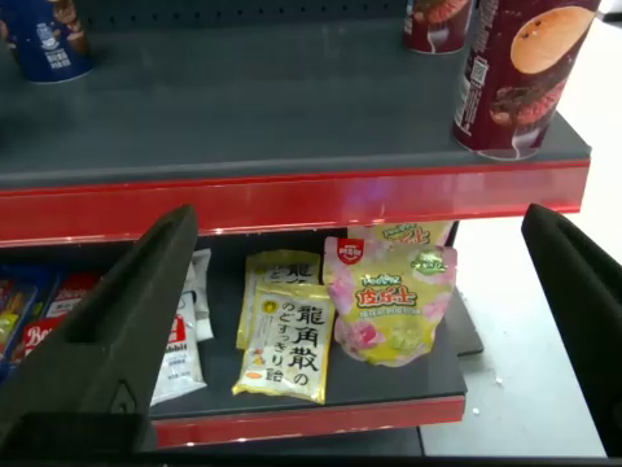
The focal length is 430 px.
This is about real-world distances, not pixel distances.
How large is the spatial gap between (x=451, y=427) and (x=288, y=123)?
40.32 inches

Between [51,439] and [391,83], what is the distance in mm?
389

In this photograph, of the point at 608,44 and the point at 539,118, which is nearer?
the point at 539,118

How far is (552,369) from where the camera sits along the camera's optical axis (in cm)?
118.6

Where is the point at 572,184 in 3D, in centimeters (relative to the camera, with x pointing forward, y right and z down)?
(32.0, 20.1, -3.7)

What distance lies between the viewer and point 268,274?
29.79 inches

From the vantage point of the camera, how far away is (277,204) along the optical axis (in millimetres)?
309

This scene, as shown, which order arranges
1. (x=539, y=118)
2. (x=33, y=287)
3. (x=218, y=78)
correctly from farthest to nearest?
(x=33, y=287) > (x=218, y=78) > (x=539, y=118)

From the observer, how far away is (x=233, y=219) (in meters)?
0.312

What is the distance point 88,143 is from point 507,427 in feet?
3.846

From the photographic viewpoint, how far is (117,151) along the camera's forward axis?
1.065 ft

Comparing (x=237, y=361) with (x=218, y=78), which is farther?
(x=237, y=361)

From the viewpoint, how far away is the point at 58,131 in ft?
1.137

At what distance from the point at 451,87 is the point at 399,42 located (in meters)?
0.117

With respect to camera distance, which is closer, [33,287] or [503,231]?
[33,287]

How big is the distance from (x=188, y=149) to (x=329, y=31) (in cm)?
26.4

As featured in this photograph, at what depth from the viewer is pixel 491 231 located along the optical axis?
4.970ft

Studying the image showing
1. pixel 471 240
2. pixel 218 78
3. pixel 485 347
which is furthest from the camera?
pixel 471 240

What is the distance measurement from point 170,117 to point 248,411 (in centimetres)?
43.9

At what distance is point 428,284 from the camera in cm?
56.8

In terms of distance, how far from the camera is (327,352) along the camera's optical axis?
666 millimetres

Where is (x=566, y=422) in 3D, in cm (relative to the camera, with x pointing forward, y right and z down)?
(109.4, 67.2, 49.6)

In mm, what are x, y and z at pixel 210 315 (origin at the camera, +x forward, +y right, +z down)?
(731, -170, 140)
